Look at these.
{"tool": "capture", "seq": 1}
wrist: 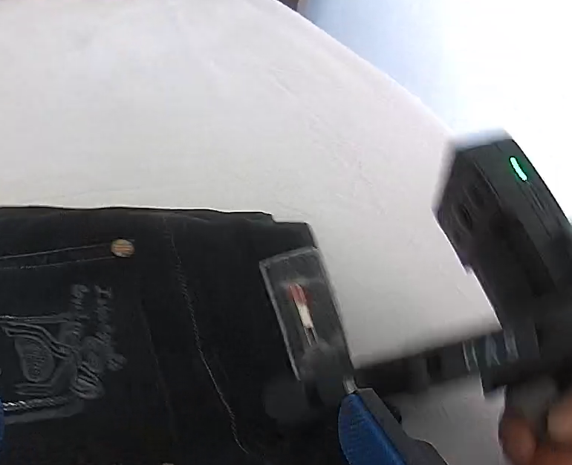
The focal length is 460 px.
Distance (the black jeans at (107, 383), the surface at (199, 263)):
0.09m
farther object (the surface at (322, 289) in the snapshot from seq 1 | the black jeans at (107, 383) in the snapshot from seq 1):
the surface at (322, 289) in the snapshot from seq 1
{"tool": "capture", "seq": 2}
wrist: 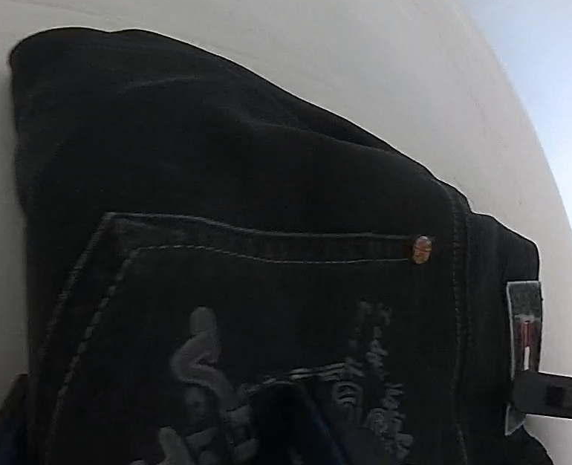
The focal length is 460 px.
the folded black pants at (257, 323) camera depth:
0.11m
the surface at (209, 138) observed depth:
0.12m
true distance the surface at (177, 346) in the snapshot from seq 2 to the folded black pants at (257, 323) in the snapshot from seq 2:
0.02m
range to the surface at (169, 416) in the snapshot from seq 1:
0.18m
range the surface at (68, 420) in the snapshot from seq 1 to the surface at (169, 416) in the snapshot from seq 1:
0.04m
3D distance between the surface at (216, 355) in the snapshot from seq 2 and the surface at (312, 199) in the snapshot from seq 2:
0.06m
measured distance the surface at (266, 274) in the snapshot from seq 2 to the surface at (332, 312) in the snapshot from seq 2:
0.03m
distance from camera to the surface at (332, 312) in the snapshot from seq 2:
0.13m
